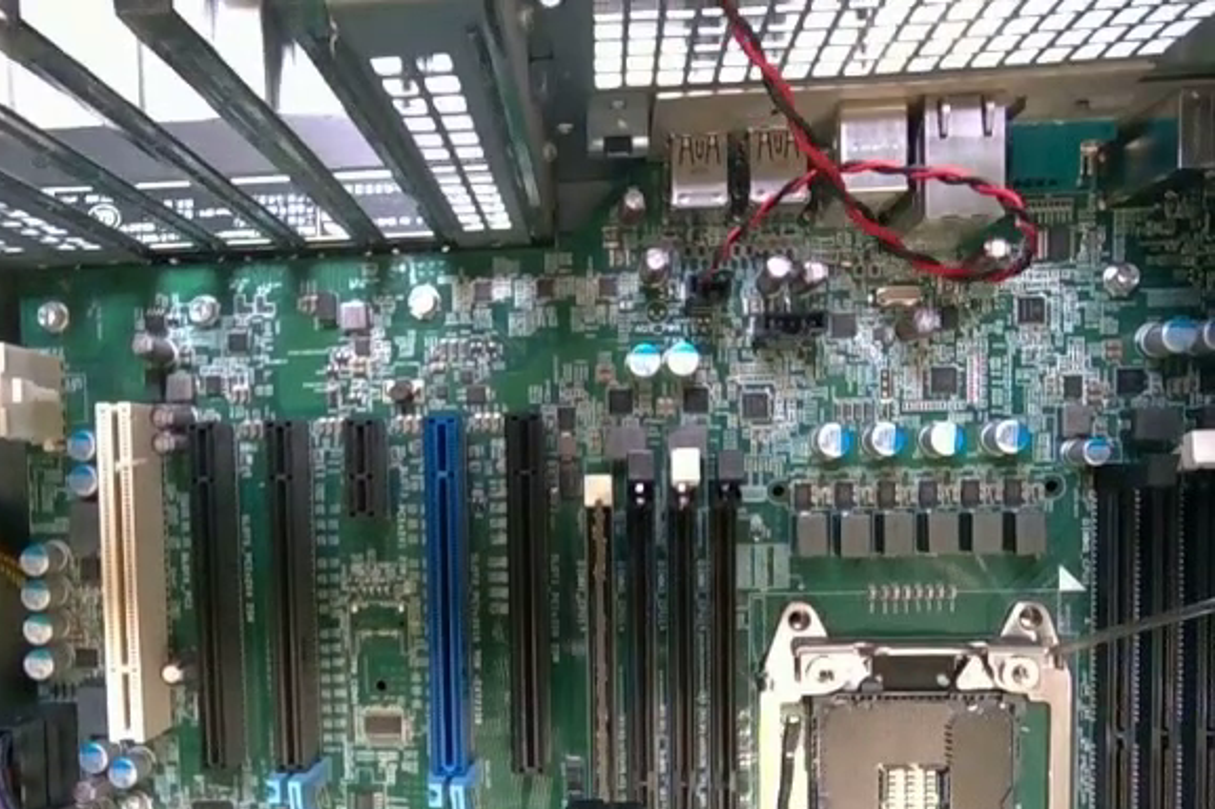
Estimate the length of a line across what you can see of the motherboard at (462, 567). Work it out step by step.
True size ≈ 28.3 cm
Edges: (33, 575), (1146, 555)
Size in the image = √((1146 − 33)² + (575 − 555)²) = 1113 px
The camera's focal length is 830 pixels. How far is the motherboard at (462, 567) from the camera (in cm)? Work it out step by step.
Distance = focal length × true size / size in the image = 830 × 28.3 / 1113 = 21.1 cm
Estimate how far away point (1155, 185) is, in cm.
18.5
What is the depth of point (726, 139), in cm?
19.0
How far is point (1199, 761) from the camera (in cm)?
19.7
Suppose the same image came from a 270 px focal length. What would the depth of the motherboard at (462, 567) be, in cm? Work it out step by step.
Distance = focal length × true size / size in the image = 270 × 28.3 / 1113 = 6.9 cm
